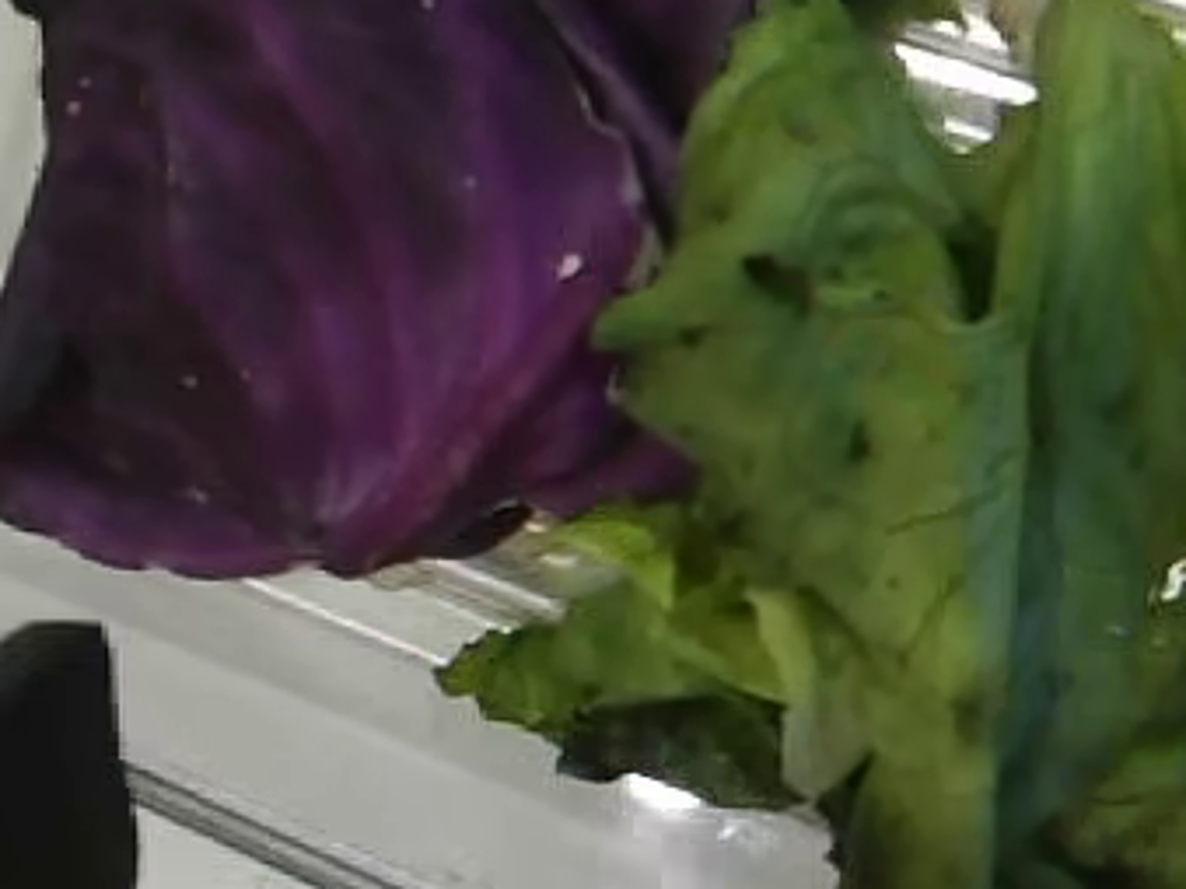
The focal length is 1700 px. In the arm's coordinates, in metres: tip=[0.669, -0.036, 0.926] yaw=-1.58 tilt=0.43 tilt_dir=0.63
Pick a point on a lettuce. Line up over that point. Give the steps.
Lettuce: at (1068, 449)
Spot straight below the gripper: (864, 596)
Gap right in the picture ≈ 0.019 m
Gap up in the picture ≈ 0.014 m
Picture right, in the arm's axes = (cos(yaw), sin(yaw)) = (cos(-1.58), sin(-1.58)) = (-0.009, -1.000)
Picture up, in the arm's axes = (-sin(yaw), cos(yaw)) = (1.000, -0.009)
Move = gap right × picture right + gap up × picture up = 0.019 × (-0.009, -1.000) + 0.014 × (1.000, -0.009) = (0.014, -0.019) m
New position = tip + move = (0.669, -0.036) + (0.014, -0.019) = (0.683, -0.055) m
Distance to move = √(0.014² + (-0.019)²) = 0.024 m
Lined up before moving (within 0.02 m)? 0.024 ≥ 0.02, so no
